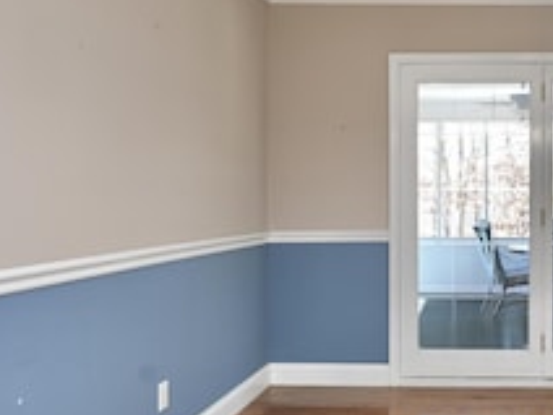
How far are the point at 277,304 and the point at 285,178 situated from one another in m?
0.75

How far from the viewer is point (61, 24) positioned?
264 centimetres

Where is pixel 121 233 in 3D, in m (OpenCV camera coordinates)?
(-0.51, 0.10, 3.00)

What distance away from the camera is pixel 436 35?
4.61 metres

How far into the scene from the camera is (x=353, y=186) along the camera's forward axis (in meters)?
4.75

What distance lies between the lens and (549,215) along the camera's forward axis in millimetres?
4448

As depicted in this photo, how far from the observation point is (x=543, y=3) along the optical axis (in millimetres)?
4409

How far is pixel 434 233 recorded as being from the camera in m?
4.66

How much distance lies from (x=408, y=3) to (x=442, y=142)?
2.72 feet

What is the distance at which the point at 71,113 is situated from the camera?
270cm

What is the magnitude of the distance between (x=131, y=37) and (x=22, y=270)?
3.44ft

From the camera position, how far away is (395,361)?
4.69 m

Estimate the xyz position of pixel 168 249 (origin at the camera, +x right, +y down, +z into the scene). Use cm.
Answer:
(-41, 17, 339)

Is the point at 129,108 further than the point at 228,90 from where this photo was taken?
No

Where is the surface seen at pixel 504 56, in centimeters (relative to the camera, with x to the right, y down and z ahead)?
(133, -89, 449)

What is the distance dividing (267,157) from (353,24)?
0.94 metres

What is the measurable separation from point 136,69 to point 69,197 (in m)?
0.67

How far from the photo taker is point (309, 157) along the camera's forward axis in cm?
482

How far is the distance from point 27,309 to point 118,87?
2.97 feet
